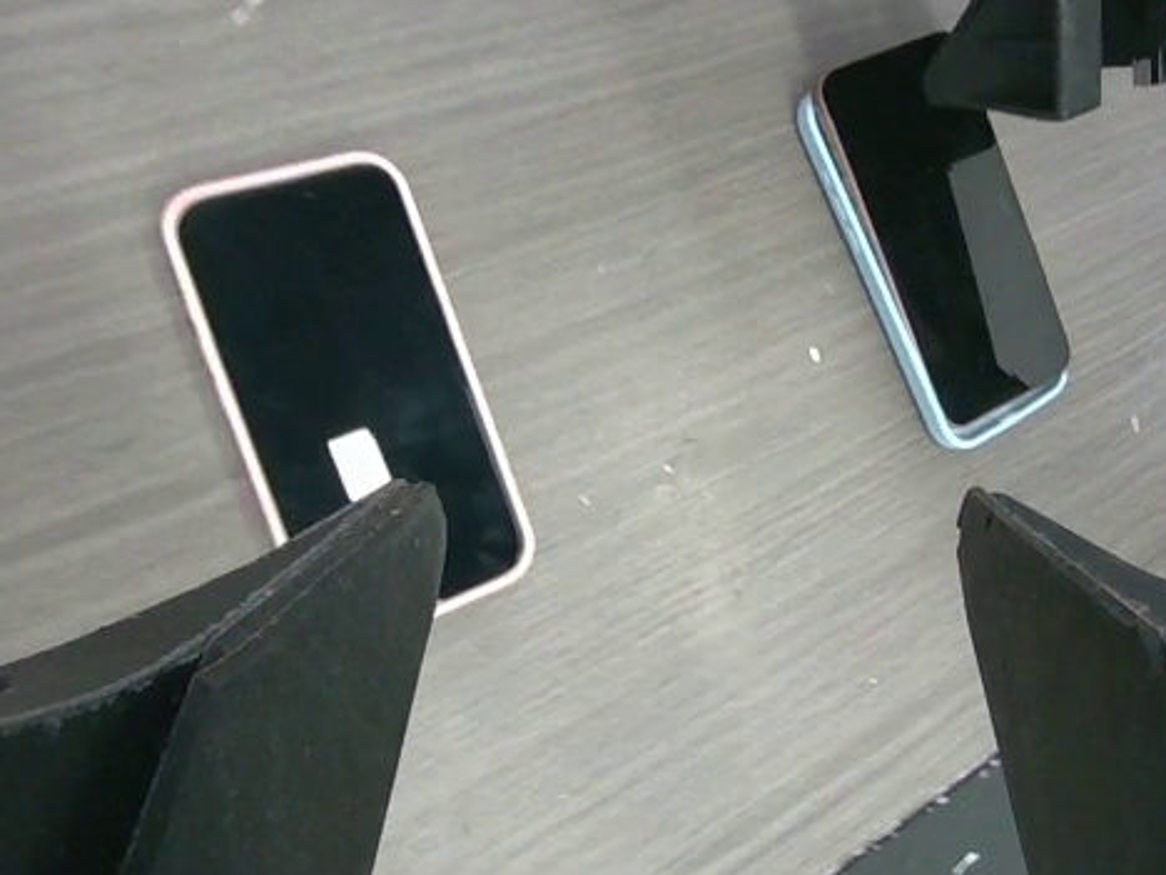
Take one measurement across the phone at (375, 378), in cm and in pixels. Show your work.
Real size ~ 7.5 cm
Endpoints: (232, 430), (465, 347)
Size in pixels = sqrt((465 - 232)**2 + (430 - 347)**2) = 247 px
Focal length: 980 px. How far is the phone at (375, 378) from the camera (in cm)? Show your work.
Depth = focal length * real size / size in pixels = 980 * 7.5 / 247 = 29.8 cm
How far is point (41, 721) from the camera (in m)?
0.06
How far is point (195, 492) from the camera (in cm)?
29.7
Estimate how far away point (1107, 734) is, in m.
0.10
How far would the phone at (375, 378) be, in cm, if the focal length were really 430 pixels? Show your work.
Depth = focal length * real size / size in pixels = 430 * 7.5 / 247 = 13.1 cm
